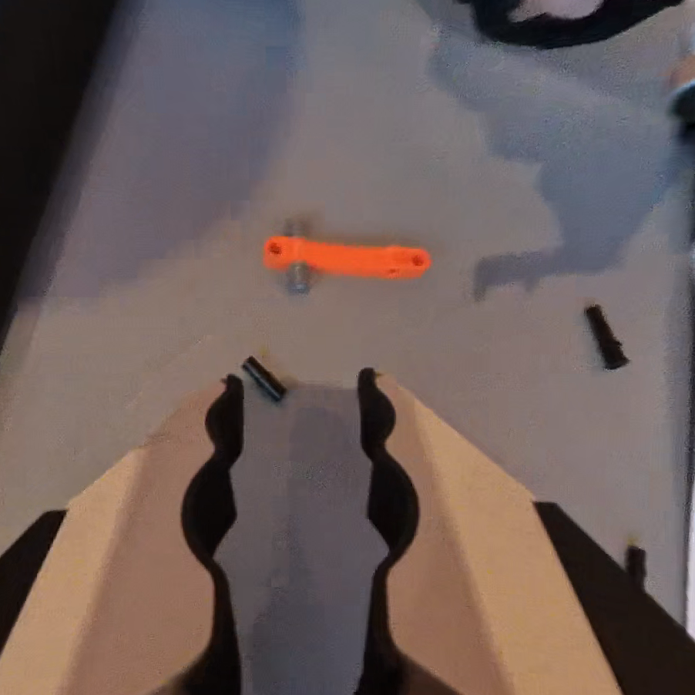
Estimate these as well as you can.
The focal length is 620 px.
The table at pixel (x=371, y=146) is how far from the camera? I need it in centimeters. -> The table at pixel (x=371, y=146) sits about 24.0 centimeters away.
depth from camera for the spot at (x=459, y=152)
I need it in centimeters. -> Its depth is about 24.8 centimeters.
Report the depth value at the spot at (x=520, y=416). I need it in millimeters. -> Estimated at 213 millimeters.
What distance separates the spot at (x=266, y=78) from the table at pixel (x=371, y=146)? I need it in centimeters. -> Straight line: 4.5 centimeters.
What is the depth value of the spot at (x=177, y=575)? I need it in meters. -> Somewhere near 0.077 meters.
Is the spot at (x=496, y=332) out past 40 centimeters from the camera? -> no
